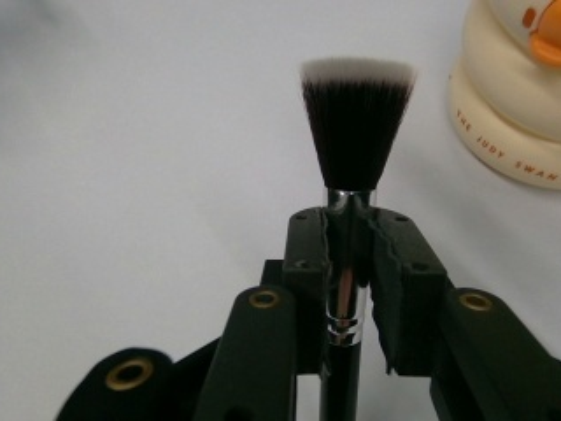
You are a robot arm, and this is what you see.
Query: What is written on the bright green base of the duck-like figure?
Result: The base of the figure is cream-coloured, not bright green, and the visible lettering reads "THE JUDY SWAN".
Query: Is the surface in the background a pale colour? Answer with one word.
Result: Yes
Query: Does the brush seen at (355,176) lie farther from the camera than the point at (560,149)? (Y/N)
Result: N
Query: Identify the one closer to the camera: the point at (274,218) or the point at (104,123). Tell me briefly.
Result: It's the point at (274,218).
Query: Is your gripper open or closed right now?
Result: Closed around a brush.
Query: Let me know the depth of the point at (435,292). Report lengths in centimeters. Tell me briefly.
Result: The depth is 6.8 centimetres.
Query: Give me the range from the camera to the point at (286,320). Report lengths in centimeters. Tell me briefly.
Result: 6.2 centimetres or so.
